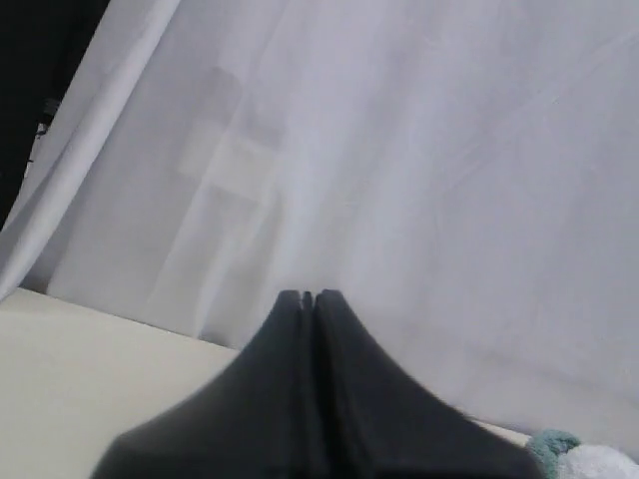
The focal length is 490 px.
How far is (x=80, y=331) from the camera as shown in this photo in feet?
2.023

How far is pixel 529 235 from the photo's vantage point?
76.8 cm

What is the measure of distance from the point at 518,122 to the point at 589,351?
1.379 ft

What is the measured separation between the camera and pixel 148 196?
64.7cm

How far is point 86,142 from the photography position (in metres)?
0.590

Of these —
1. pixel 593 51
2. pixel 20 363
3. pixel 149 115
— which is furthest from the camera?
pixel 593 51

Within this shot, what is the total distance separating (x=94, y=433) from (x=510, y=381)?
2.131 ft

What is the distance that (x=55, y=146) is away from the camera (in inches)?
23.40

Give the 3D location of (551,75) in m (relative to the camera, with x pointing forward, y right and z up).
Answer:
(0.710, 0.334, 0.202)

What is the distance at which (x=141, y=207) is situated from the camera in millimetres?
649

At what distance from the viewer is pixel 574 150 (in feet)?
2.430

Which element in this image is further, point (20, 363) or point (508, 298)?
point (508, 298)

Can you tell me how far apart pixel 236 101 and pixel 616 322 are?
0.716 metres

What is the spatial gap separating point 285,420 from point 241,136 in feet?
2.021

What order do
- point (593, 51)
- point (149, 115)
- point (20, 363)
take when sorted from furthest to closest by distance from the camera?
1. point (593, 51)
2. point (149, 115)
3. point (20, 363)

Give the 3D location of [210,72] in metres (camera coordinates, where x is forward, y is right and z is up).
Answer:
(0.631, -0.137, 0.185)

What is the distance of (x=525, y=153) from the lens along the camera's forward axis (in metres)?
0.732

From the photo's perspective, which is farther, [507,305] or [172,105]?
[507,305]

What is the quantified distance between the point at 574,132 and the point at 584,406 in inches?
19.02

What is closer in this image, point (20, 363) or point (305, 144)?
point (20, 363)

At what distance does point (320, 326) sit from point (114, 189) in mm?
603

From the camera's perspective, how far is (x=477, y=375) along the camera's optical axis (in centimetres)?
82.1

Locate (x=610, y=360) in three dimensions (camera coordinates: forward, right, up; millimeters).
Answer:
(850, 501, -247)
